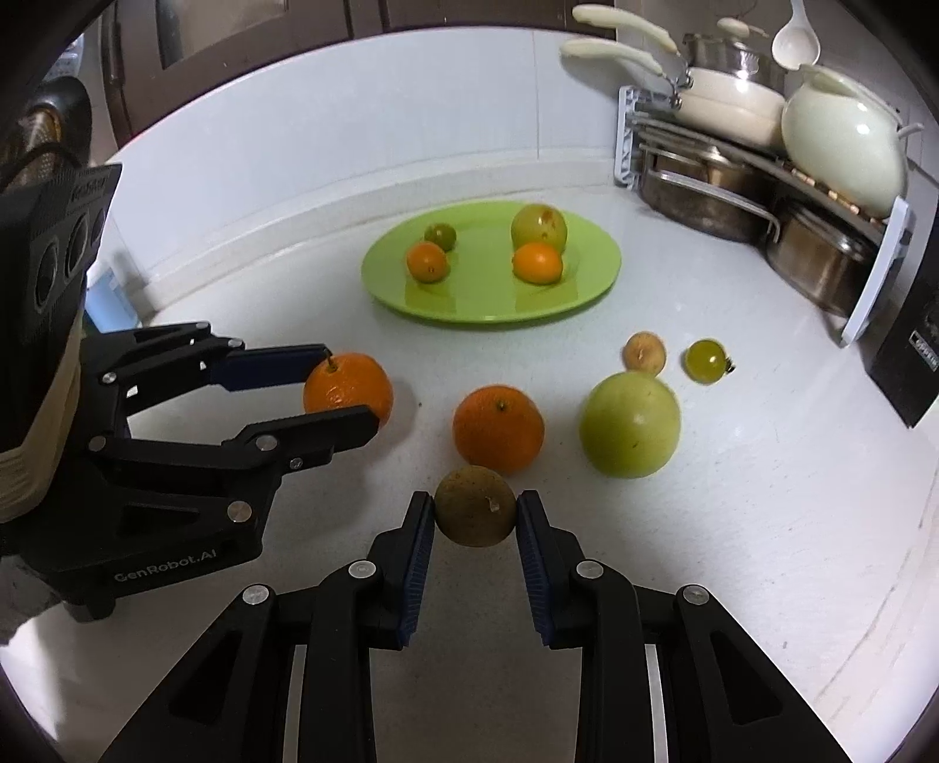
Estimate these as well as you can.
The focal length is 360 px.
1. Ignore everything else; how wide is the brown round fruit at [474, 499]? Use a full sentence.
The real-world width of the brown round fruit at [474, 499] is close to 0.025 meters.
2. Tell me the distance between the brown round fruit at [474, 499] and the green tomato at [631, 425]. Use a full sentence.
The straight-line distance between the brown round fruit at [474, 499] and the green tomato at [631, 425] is 0.074 meters.
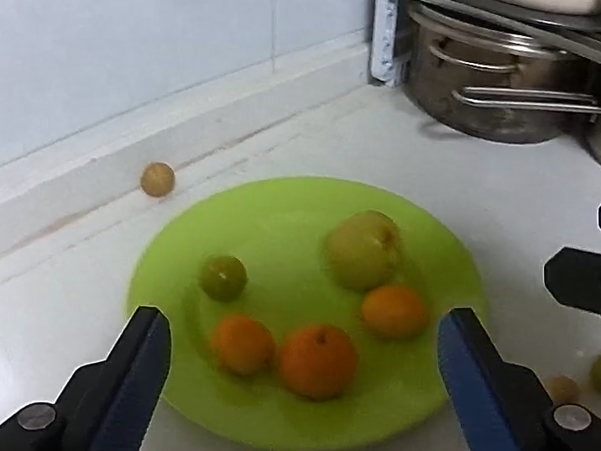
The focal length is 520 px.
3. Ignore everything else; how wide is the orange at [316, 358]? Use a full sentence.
The real-world width of the orange at [316, 358] is close to 0.041 meters.
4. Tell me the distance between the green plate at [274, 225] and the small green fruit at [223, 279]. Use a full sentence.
The straight-line distance between the green plate at [274, 225] and the small green fruit at [223, 279] is 0.076 meters.
